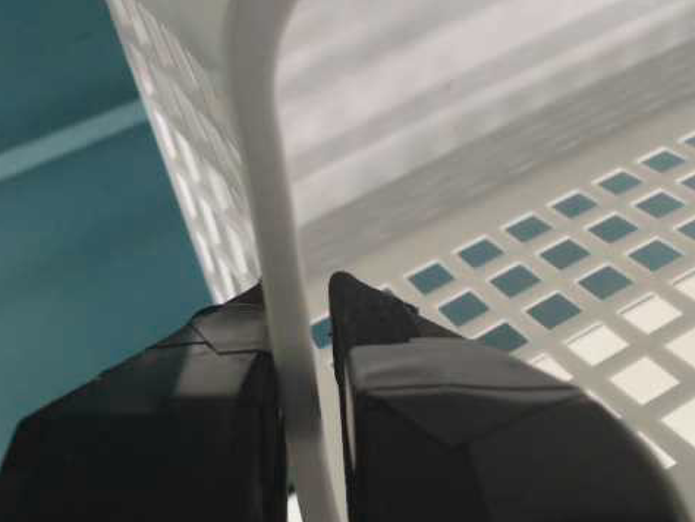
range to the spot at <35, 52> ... 0.50 metres
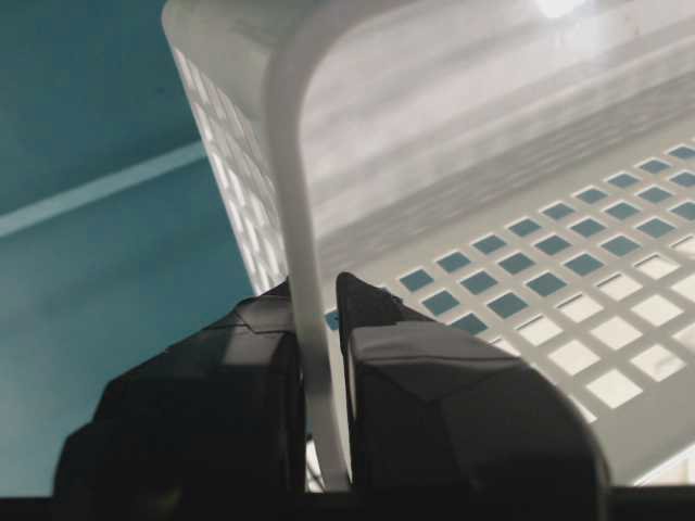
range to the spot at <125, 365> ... 0.55 metres
